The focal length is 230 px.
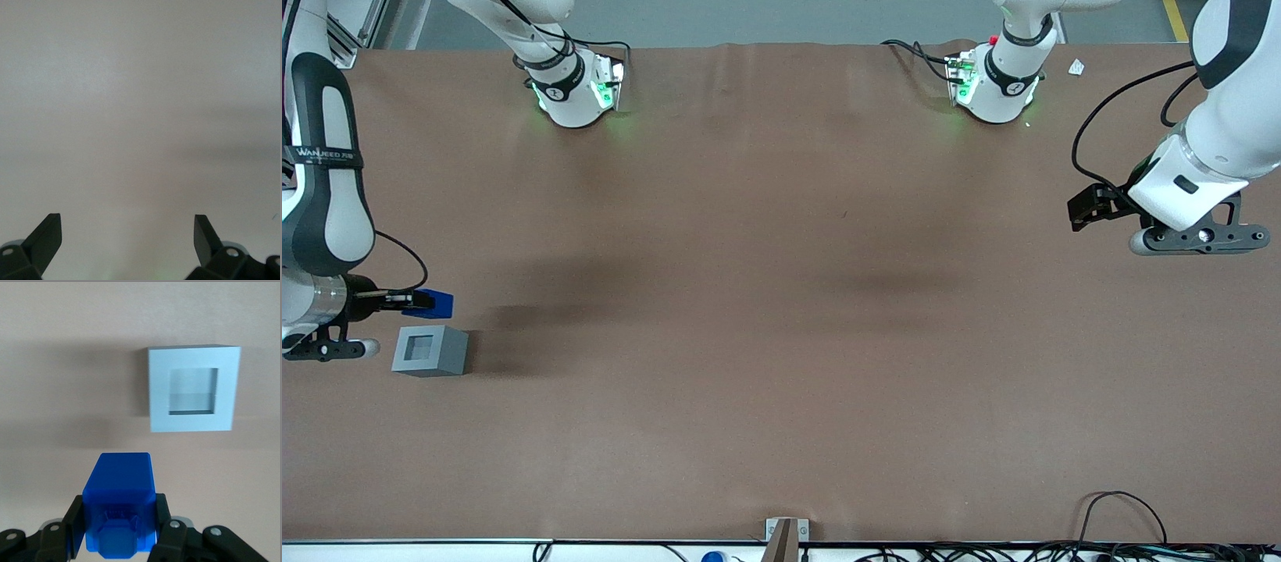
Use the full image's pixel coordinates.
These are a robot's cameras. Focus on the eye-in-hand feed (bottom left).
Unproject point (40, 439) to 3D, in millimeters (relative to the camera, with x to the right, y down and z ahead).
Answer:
(-153, 27, 341)

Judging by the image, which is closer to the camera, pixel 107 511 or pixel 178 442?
pixel 107 511

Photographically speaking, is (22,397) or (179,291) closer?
(179,291)

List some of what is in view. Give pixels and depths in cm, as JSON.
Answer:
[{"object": "small bright blue plastic block", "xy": [119, 507], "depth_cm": 13.4}, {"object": "light blue block", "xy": [192, 390], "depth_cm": 24.4}]

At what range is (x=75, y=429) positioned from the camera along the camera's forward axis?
33.5 centimetres

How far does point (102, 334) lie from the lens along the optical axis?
0.292m

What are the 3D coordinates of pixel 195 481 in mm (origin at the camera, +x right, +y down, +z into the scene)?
(88, 95, 360)

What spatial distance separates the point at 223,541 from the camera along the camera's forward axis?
94mm

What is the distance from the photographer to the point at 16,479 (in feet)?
1.193

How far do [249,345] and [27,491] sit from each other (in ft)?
1.324

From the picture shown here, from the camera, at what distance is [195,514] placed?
38.1 centimetres

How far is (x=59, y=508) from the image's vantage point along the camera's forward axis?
0.380m

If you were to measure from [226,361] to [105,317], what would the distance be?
0.529 ft

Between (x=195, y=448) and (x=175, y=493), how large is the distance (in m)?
0.085

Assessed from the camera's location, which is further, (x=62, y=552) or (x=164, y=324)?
(x=164, y=324)

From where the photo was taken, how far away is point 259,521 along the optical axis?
38.4cm

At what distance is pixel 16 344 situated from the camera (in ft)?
0.974

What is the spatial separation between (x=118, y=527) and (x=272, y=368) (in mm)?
293
